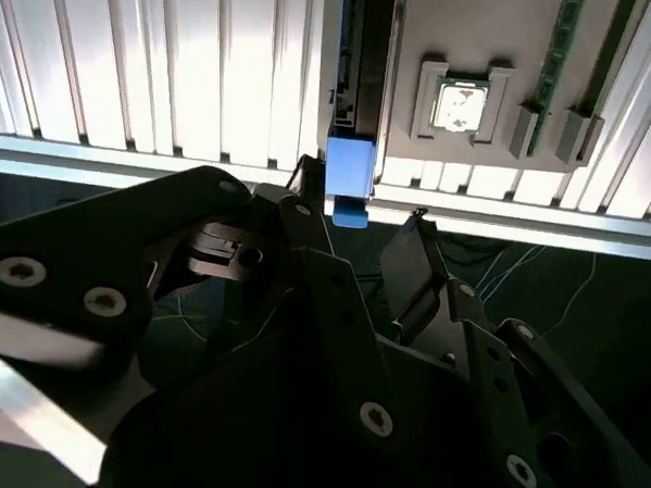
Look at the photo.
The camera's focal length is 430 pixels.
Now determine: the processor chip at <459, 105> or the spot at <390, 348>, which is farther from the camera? processor chip at <459, 105>
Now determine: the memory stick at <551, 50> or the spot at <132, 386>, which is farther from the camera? memory stick at <551, 50>
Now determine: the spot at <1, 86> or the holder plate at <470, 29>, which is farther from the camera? spot at <1, 86>
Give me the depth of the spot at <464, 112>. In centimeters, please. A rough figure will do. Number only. 31
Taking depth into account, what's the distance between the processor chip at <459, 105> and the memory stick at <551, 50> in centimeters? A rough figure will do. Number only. 7
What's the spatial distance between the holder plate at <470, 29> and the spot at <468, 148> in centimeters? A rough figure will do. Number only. 8
